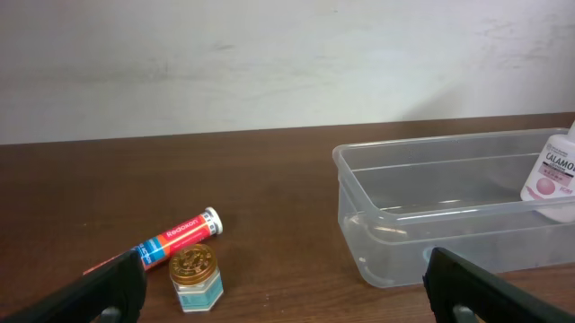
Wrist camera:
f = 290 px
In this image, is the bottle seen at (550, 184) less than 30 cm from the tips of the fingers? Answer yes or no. No.
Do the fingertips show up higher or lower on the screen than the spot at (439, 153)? In the picture, the fingertips appear lower than the spot at (439, 153).
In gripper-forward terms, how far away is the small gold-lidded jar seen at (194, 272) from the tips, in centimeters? That'd be 10.7 cm.
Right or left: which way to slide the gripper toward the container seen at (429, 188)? It's right for the container seen at (429, 188).
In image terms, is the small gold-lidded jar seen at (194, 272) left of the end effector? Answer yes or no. Yes.
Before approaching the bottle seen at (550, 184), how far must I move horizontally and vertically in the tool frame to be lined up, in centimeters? The gripper should go 30.8 cm right and 10.1 cm down.
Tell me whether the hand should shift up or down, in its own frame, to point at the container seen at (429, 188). Go down.
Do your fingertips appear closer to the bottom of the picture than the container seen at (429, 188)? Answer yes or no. Yes.
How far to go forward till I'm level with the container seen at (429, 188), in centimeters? Approx. 25.1 cm.
